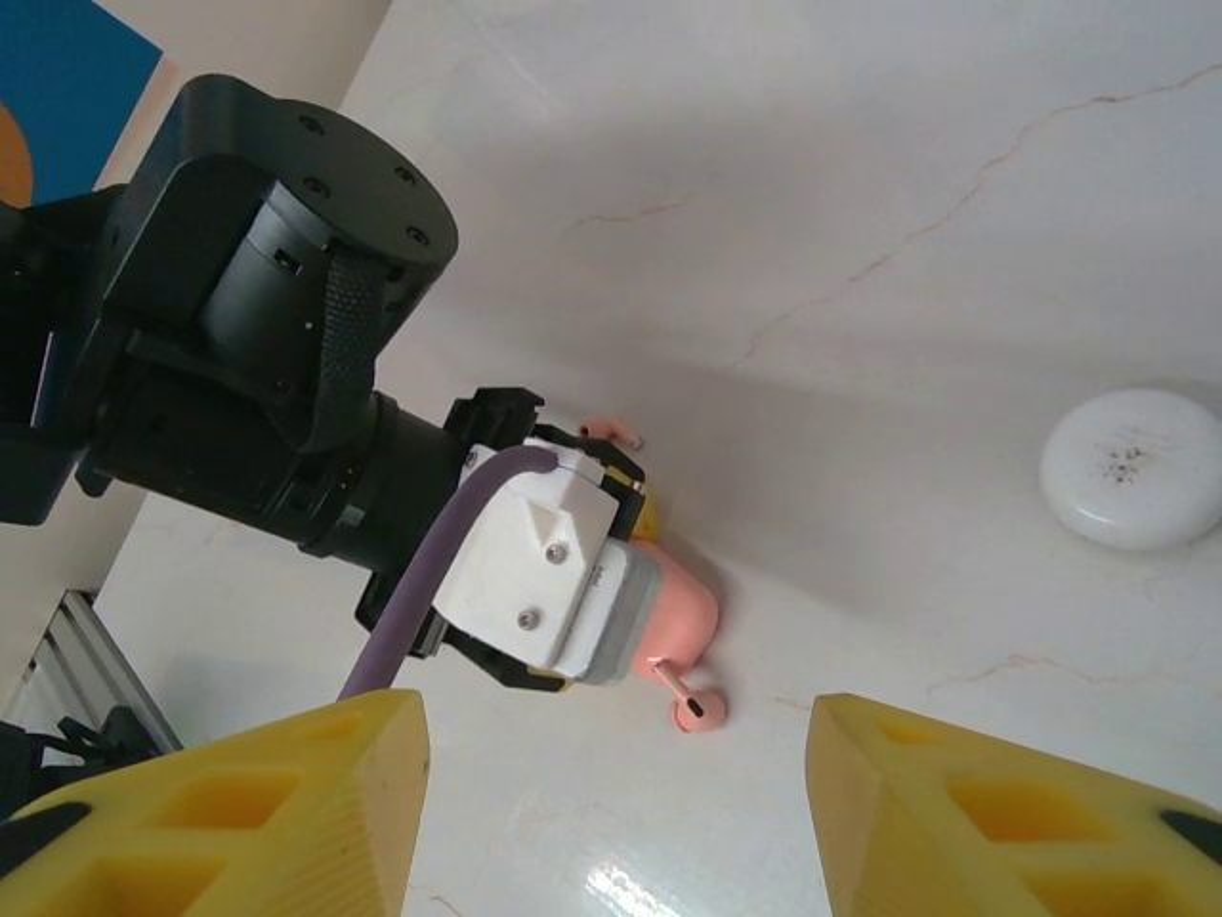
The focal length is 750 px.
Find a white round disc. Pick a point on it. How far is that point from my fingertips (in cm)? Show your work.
Where the fingertips would meet: pixel (617, 727), depth ~ 9.4 cm
White round disc: pixel (1131, 469), depth ~ 21.9 cm
Forward = object depth - fingertip depth = 21.9 - 9.4 = 12.5 cm
Right of the fingertips ~ 15.4 cm
Down from the fingertips ~ -3.0 cm
Total distance = sqrt(forward**2 + right**2 + down**2) = sqrt(12.5**2 + 15.4**2 + (-3.0)**2) = 20.1 cm
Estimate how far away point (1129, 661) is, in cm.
21.9
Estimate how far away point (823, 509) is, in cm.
29.1
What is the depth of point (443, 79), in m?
0.605
